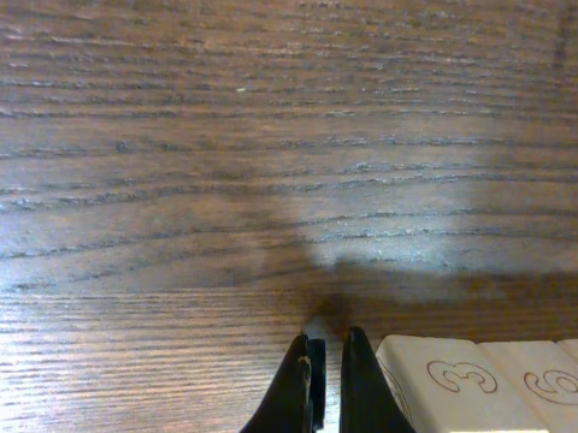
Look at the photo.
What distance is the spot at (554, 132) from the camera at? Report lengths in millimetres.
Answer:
87mm
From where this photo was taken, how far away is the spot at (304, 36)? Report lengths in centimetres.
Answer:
7cm
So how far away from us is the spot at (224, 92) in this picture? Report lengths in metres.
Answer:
0.07m
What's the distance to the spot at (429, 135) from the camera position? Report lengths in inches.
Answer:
3in
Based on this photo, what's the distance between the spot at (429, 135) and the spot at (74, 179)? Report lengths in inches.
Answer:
3in
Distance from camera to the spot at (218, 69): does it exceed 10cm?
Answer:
no
